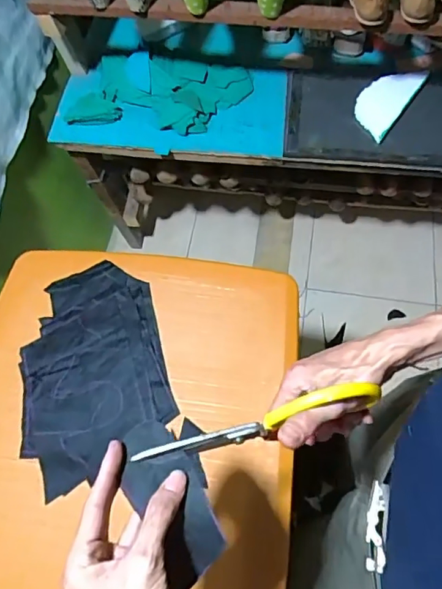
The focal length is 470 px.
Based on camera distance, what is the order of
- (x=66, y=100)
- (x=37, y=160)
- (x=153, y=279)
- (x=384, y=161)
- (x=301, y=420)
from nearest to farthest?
(x=301, y=420)
(x=153, y=279)
(x=384, y=161)
(x=66, y=100)
(x=37, y=160)

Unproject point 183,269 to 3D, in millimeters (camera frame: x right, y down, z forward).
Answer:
(-58, -46, 775)

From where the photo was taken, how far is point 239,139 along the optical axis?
0.986 meters

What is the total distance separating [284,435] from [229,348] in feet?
1.177

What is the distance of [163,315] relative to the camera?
757 millimetres

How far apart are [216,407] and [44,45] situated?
2.922 feet

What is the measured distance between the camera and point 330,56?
40.85 inches

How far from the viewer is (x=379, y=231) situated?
1550mm

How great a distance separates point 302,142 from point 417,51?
0.418 m

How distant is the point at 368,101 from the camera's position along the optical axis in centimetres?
96.3

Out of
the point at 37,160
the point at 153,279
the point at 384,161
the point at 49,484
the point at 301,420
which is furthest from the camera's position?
the point at 37,160

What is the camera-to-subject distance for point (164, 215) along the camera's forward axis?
1.606m

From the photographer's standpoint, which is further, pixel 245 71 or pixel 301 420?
pixel 245 71

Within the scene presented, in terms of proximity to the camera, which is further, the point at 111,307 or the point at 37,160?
the point at 37,160

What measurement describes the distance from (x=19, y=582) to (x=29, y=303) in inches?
14.06

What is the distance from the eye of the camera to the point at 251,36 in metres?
1.047

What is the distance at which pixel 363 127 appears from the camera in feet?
3.126

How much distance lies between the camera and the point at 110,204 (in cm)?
136.2

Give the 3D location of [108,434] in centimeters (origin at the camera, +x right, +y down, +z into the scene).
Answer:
(-14.7, 18.0, 69.6)

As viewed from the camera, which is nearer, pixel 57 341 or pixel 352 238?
pixel 57 341

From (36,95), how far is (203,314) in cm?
68.4

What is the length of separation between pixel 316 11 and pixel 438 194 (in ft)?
2.042

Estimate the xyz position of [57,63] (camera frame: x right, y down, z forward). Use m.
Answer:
(-0.388, -0.552, 1.078)
